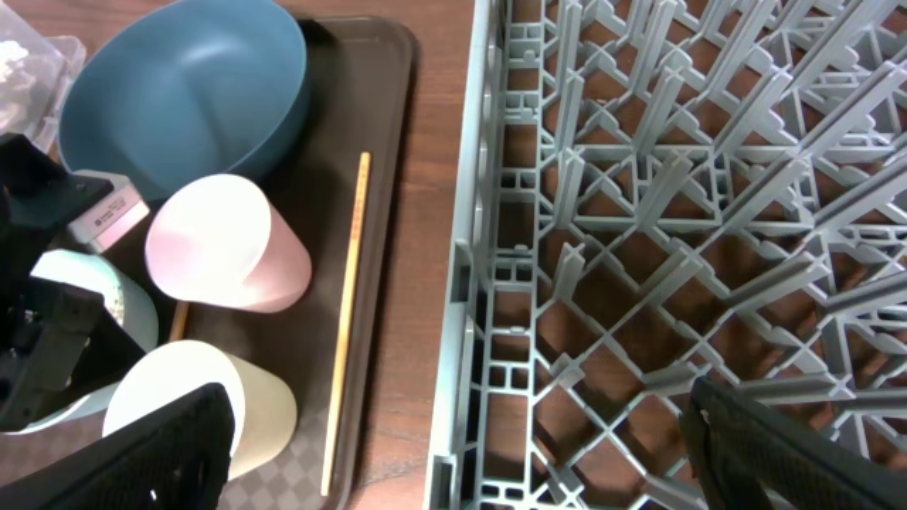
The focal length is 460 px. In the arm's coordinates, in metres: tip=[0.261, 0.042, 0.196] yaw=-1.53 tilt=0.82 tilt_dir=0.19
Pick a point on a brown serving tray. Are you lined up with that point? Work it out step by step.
Brown serving tray: at (360, 47)
Where the gripper would land if lowered vertically: (500, 431)
Offset right in the image: about -0.112 m
Offset up in the image: about 0.314 m
Image right, in the arm's axes = (cos(yaw), sin(yaw)) = (cos(-1.53), sin(-1.53)) = (0.041, -0.999)
Image up, in the arm's axes = (-sin(yaw), cos(yaw)) = (0.999, 0.041)
Move = offset right * image right + offset up * image up = -0.112 * (0.041, -0.999) + 0.314 * (0.999, 0.041) = (0.309, 0.125) m
New position = tip + move = (0.261, 0.042) + (0.309, 0.125) = (0.570, 0.167) m
Length of the move = sqrt(0.309^2 + 0.125^2) = 0.333 m
Lined up (within 0.02 m)? 0.333 >= 0.02, so no
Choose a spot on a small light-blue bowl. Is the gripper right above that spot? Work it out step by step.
Small light-blue bowl: at (184, 108)
Where the gripper would land if lowered vertically: (500, 431)
Offset right in the image: about -0.268 m
Offset up in the image: about 0.261 m
Image right, in the arm's axes = (cos(yaw), sin(yaw)) = (cos(-1.53), sin(-1.53)) = (0.041, -0.999)
Image up, in the arm's axes = (-sin(yaw), cos(yaw)) = (0.999, 0.041)
Move = offset right * image right + offset up * image up = -0.268 * (0.041, -0.999) + 0.261 * (0.999, 0.041) = (0.250, 0.278) m
New position = tip + move = (0.261, 0.042) + (0.250, 0.278) = (0.511, 0.320) m
Length of the move = sqrt(0.250^2 + 0.278^2) = 0.374 m
Lined up (within 0.02 m)? 0.374 >= 0.02, so no
